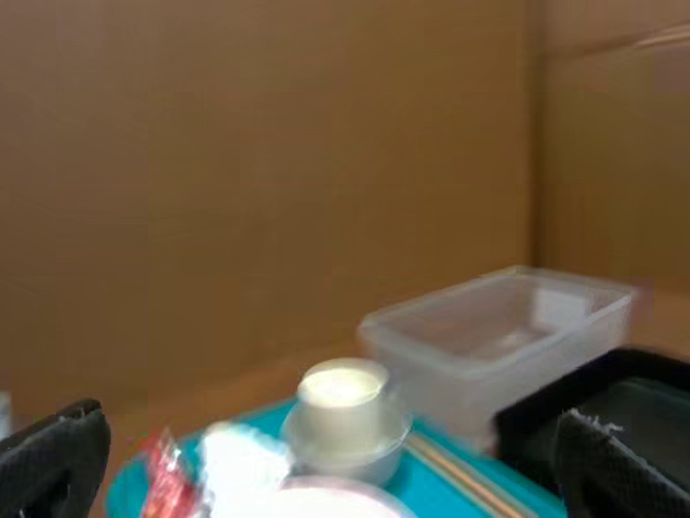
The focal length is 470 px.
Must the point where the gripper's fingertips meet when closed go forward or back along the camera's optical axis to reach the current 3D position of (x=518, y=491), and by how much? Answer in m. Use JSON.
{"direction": "forward", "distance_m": 0.296}

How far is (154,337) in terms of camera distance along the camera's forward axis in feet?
1.998

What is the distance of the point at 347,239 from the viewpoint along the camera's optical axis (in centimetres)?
76.0

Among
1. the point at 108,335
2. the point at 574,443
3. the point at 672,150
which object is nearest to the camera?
the point at 574,443

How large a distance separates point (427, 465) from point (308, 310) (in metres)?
0.347

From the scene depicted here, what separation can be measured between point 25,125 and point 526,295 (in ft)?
2.270

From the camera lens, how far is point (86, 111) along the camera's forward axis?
1.706 ft

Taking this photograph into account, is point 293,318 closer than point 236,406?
No

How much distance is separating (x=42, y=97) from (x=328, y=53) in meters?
0.379

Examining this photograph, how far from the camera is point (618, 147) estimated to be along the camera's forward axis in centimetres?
90.9

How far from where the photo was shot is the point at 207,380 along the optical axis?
25.82 inches

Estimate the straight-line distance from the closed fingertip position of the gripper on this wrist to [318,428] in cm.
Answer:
35.2

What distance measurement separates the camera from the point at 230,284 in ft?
2.156

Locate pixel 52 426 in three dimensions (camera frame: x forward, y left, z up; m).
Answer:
(0.077, 0.049, -0.028)

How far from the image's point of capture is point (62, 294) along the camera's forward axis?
538mm

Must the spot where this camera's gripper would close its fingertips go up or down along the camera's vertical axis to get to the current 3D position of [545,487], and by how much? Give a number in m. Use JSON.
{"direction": "down", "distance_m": 0.162}

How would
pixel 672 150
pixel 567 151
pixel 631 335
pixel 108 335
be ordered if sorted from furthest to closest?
pixel 567 151 > pixel 672 150 > pixel 631 335 > pixel 108 335

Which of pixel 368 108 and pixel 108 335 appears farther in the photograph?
pixel 368 108

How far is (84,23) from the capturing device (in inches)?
19.87

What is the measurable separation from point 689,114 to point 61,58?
95.7 cm

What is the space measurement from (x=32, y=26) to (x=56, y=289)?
28.6 cm

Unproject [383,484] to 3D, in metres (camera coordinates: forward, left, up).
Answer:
(0.414, -0.034, -0.200)

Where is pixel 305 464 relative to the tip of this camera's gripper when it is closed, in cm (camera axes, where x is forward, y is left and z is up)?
(31.1, 3.1, -14.5)

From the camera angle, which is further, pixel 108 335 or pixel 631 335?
pixel 631 335

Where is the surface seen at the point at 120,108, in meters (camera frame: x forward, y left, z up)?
(0.538, 0.264, 0.176)

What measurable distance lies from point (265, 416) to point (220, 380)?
14.6 cm

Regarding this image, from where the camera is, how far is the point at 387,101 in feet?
2.493
